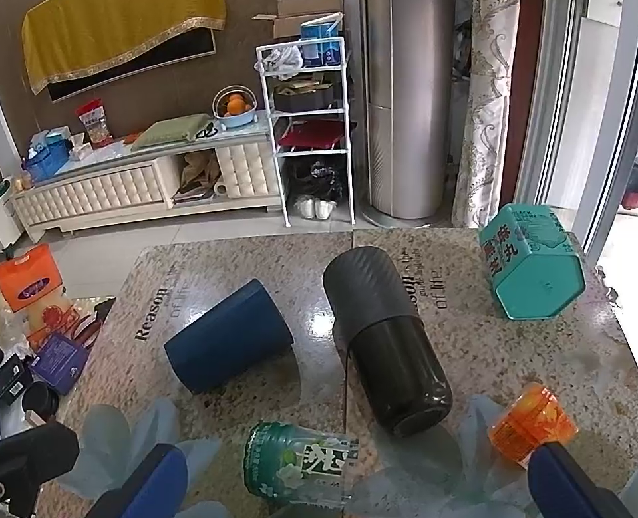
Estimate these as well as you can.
Q1. Give the depth of pixel (249, 276) relative to the camera. Use m. Just the number.
A1. 0.512

Q2. how much farther is pixel (86, 420) compared to pixel (253, 449)
Use m. Just the number.
A2. 0.102

Q3. how far past pixel (348, 368) is pixel (298, 221), depth-wise
Use m. Just the number.
A3. 1.507

Q4. So how much further back is pixel (71, 185) than pixel (615, 169), then (m)? Just the number.
A4. 1.109

Q5. Give an estimate of the distance between pixel (71, 185) and pixel (348, 368). Use m. Just the number.
A5. 2.163

Q6. What's the distance between pixel (615, 169) and pixel (86, 420) (m)? Just the number.
A6. 1.189

